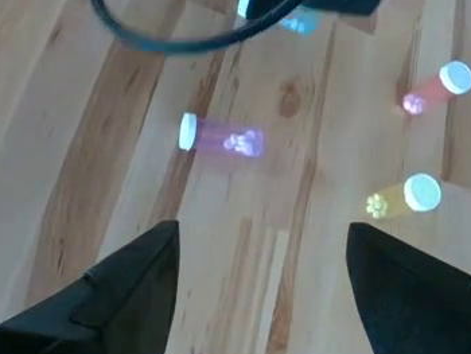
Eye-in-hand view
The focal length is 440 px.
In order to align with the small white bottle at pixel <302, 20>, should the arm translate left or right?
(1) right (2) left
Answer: 1
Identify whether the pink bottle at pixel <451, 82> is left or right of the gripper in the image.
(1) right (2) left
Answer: 1
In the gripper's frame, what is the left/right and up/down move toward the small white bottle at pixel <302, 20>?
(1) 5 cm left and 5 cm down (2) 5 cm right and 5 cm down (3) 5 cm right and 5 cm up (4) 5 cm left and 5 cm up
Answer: 3
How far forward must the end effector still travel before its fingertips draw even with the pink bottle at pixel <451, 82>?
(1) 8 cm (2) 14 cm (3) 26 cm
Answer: 3
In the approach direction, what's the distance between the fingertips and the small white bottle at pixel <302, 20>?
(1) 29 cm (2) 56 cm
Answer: 1
